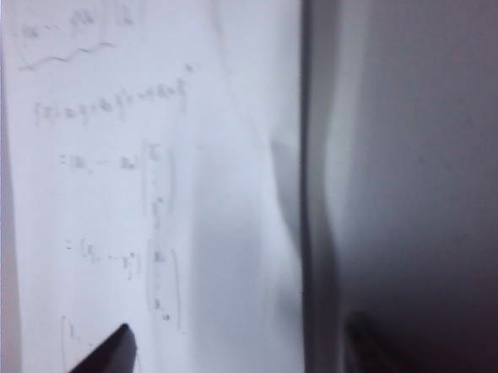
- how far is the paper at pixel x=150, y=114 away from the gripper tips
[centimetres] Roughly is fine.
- 9 cm.
